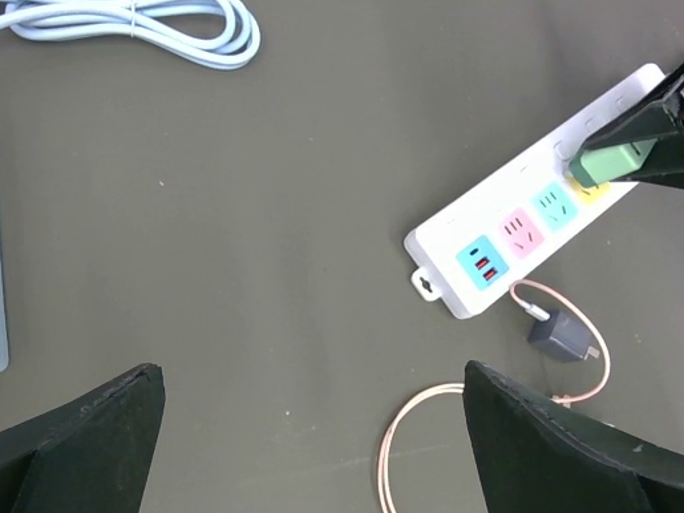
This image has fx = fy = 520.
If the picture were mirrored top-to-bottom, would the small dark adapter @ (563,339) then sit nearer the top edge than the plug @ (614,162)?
Yes

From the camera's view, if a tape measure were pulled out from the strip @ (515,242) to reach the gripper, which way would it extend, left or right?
Left

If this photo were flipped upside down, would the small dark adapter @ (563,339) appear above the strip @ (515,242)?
Yes

